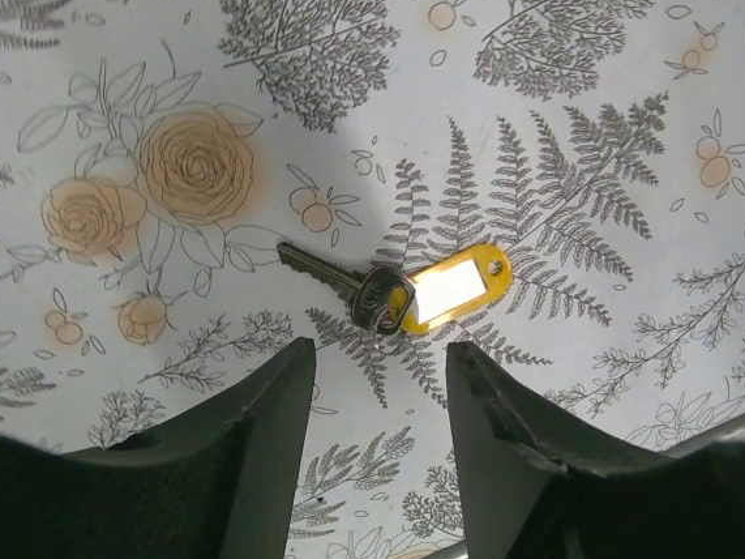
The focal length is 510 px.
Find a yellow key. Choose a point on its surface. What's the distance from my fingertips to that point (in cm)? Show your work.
Where the fingertips would meet: pixel (378, 354), depth ~ 14.9 cm
Yellow key: pixel (470, 280), depth ~ 19.1 cm
Ahead = object depth - fingertip depth = 19.1 - 14.9 = 4.2 cm
Right of the fingertips ~ 3.4 cm
Down from the fingertips ~ -2.2 cm
Total distance = sqrt(ahead**2 + right**2 + down**2) = sqrt(4.2**2 + 3.4**2 + (-2.2)**2) = 5.8 cm
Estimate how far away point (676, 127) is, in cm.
19.1
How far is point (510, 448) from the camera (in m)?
0.079
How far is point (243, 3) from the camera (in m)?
0.164
